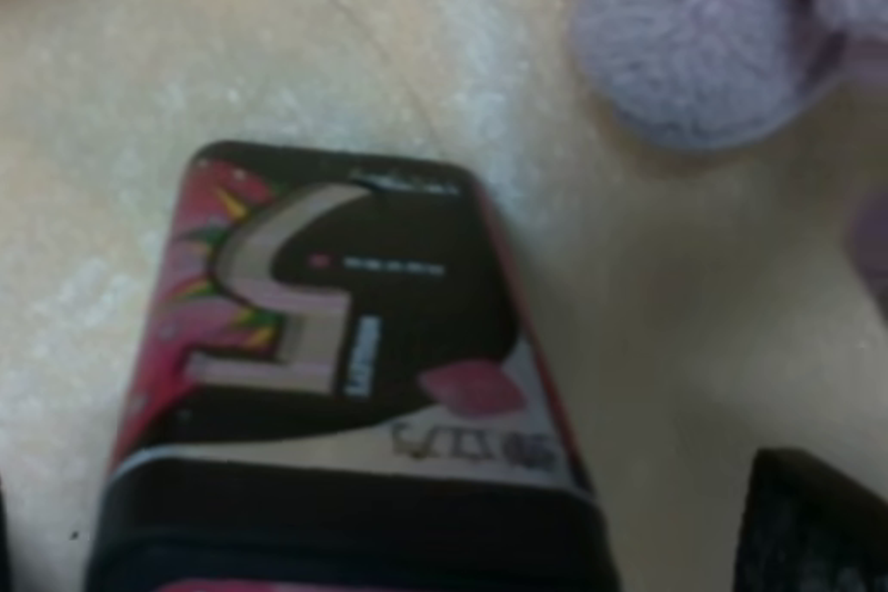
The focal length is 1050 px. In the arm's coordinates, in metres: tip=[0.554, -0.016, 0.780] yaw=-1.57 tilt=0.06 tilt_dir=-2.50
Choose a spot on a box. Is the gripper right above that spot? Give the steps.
Box: pixel (348, 420)
Where the gripper would land: (339, 340)
Error right in the image ≈ -0.004 m
Error up in the image ≈ 0.028 m (measured parallel to the ground, though from here the point appears below the landing spot)
Image right, in the arm's axes = (cos(yaw), sin(yaw)) = (cos(-1.57), sin(-1.57)) = (0.001, -1.000)
Image up, in the arm's axes = (-sin(yaw), cos(yaw)) = (1.000, 0.001)
Move = error right · image right + error up · image up = -0.004 · (0.001, -1.000) + 0.028 · (1.000, 0.001) = (0.028, 0.004) m
Target = tip + move = (0.554, -0.016) + (0.028, 0.004) = (0.582, -0.012) m
Distance to move = √(0.028² + 0.004²) = 0.028 m
Lined up (within 0.02 m)? 0.028 ≥ 0.02, so no
